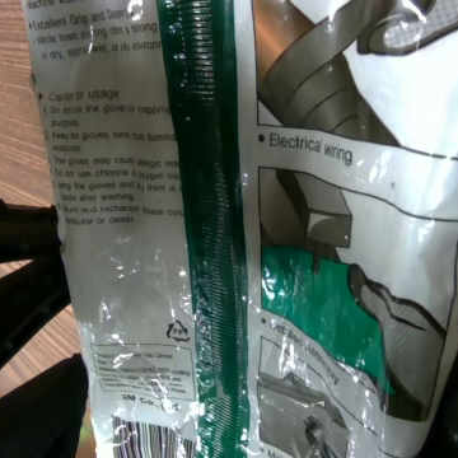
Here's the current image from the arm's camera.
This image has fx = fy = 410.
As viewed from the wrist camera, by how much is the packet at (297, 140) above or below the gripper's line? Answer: 5.3 cm up.
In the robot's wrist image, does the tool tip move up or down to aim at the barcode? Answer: Head down to aim at the barcode.
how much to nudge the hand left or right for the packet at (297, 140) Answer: Roughly 1.0 cm to the right for the packet at (297, 140).
